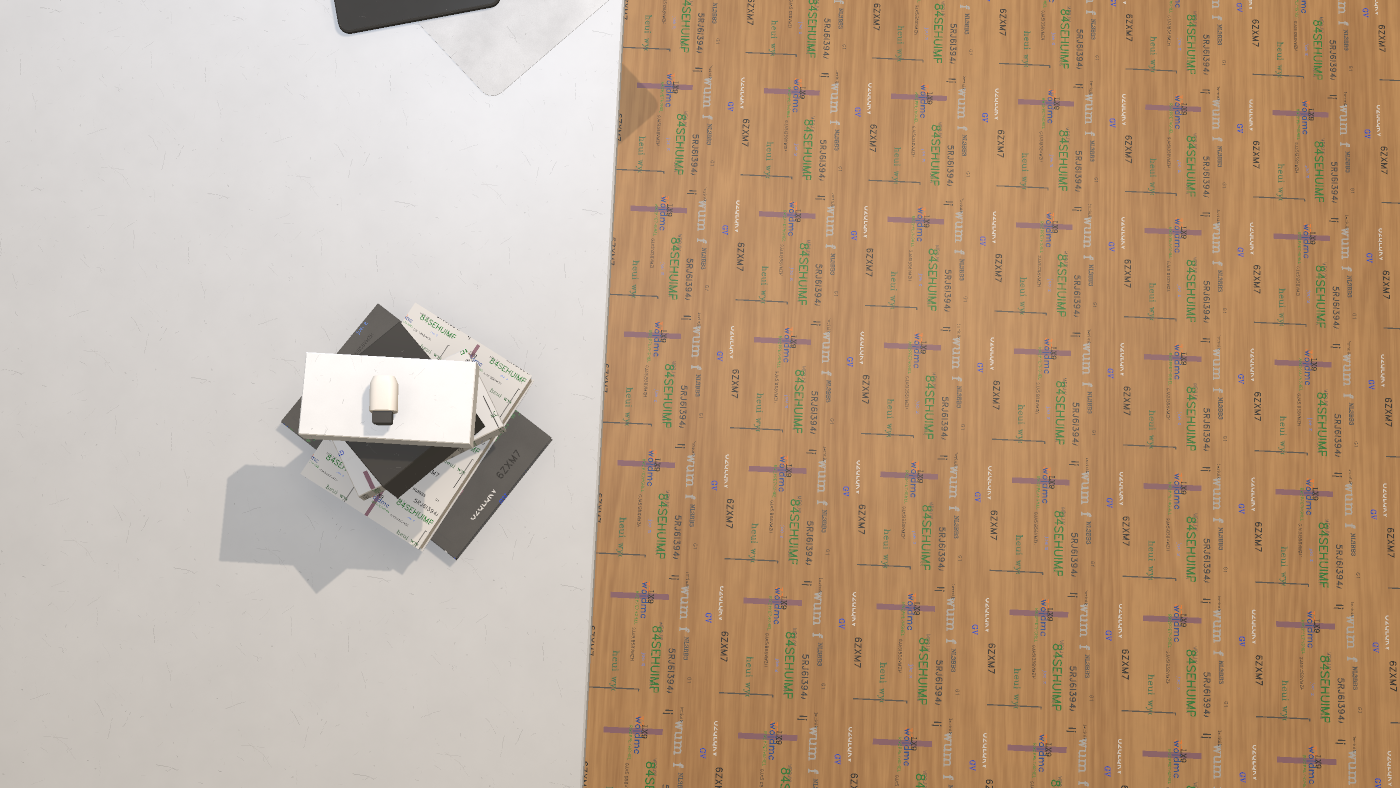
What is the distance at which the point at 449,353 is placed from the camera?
1769 mm

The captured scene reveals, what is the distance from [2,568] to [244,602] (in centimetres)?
22.6

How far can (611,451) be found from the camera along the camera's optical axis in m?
2.566

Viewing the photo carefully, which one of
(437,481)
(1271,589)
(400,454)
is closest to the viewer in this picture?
(400,454)

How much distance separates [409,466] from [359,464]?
99mm

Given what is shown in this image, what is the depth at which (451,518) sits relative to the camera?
1.769 metres

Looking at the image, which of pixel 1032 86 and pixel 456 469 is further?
pixel 1032 86

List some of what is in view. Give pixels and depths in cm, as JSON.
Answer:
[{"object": "plug", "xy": [383, 399], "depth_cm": 159.8}]

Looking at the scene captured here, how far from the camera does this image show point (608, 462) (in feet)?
8.412

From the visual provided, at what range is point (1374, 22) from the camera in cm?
267.2

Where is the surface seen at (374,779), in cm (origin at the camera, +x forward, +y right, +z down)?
(174.2, -29.5, 34.9)

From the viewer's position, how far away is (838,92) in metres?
2.653

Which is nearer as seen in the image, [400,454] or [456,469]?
[400,454]

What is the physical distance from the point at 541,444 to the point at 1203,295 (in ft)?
3.880

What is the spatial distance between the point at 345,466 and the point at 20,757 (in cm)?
40.0

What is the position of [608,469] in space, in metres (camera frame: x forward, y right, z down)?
(2.562, -0.122, 0.101)

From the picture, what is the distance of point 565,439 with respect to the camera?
1795mm

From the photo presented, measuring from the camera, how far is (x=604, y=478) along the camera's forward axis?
100.79 inches
